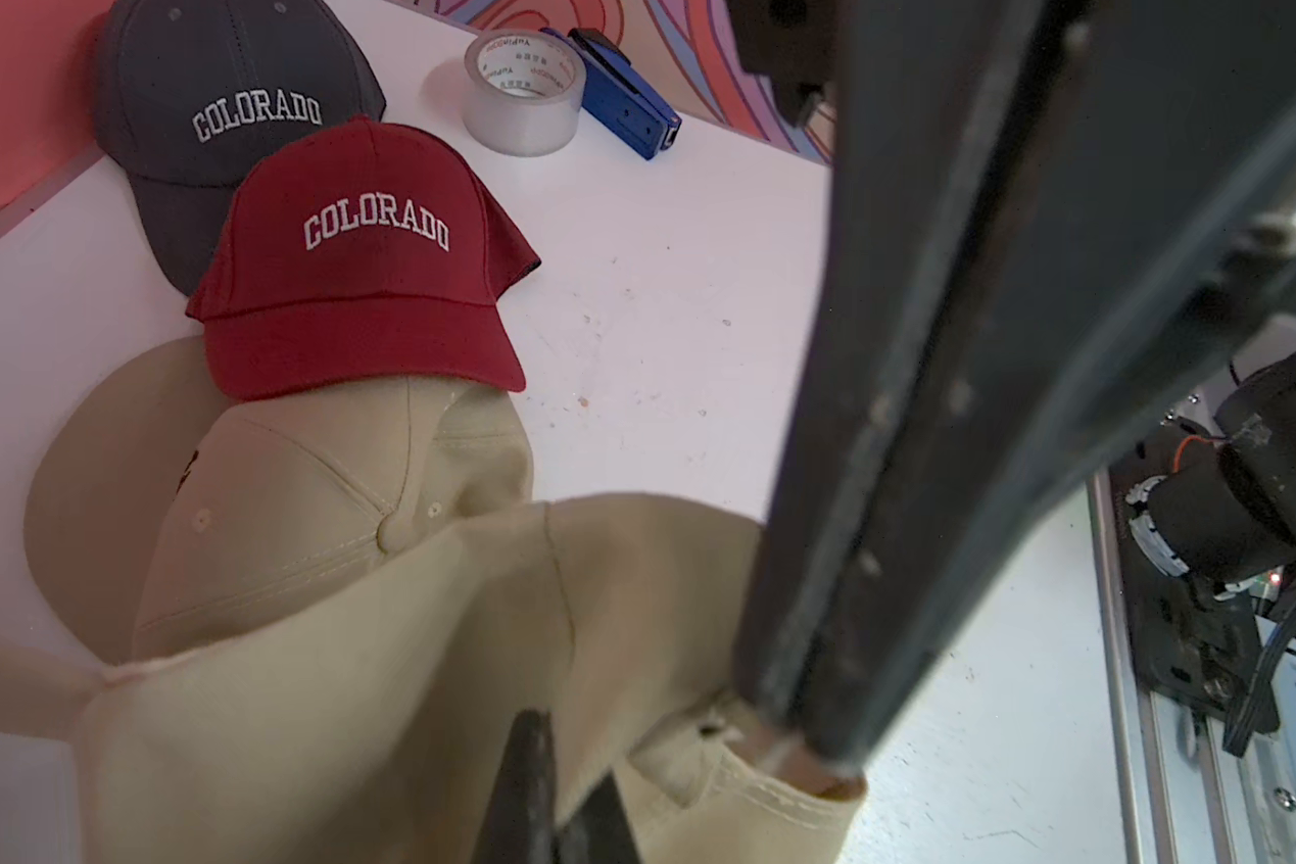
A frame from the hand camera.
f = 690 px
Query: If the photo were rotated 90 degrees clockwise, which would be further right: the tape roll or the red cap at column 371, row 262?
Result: the tape roll
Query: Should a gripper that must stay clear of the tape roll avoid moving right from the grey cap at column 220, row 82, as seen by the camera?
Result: yes
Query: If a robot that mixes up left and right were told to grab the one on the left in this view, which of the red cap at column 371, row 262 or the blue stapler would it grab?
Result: the blue stapler
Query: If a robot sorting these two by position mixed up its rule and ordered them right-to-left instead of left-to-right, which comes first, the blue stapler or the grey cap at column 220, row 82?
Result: the blue stapler
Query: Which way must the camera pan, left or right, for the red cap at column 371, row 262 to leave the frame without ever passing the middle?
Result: right
